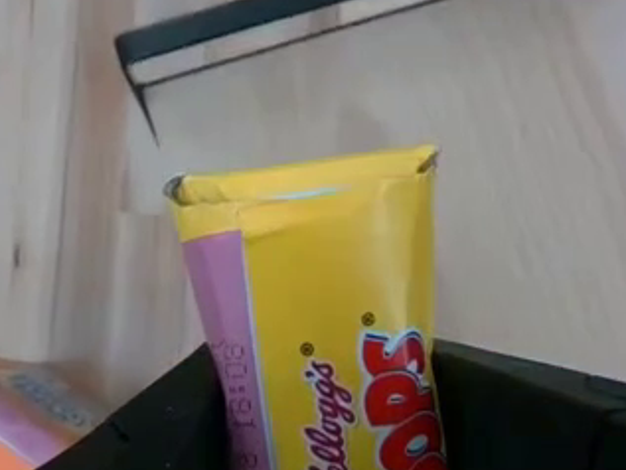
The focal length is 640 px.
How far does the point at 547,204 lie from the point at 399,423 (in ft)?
0.59

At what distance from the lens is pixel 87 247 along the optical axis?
0.37 metres

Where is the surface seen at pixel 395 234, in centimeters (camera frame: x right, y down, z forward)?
(1.1, 0.0, 8.9)

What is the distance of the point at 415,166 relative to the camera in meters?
0.09

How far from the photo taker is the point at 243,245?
0.09 metres

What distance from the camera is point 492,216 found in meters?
0.25

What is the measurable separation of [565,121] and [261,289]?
20.5 centimetres

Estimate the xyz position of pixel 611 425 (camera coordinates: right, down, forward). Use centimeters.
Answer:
(2.7, 1.8, 6.1)

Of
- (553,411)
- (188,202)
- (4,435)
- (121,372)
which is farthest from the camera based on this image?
(121,372)

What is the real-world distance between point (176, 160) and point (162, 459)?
7.34 inches

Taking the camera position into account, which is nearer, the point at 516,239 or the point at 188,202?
the point at 188,202

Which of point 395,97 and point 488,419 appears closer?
point 488,419

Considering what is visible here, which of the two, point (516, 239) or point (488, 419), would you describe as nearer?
point (488, 419)

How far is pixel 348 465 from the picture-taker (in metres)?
0.09

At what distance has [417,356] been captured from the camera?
90 millimetres

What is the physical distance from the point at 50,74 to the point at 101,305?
151 millimetres

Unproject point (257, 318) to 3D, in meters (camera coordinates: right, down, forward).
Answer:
(-0.008, 0.012, 0.088)

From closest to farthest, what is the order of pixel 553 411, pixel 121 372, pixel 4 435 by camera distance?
pixel 553 411, pixel 4 435, pixel 121 372

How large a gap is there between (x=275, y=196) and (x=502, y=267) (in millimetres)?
169

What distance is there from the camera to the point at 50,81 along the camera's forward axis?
39.2 cm

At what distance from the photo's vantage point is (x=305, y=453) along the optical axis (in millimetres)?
88

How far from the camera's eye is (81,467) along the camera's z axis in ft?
0.20

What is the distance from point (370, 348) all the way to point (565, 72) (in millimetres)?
211
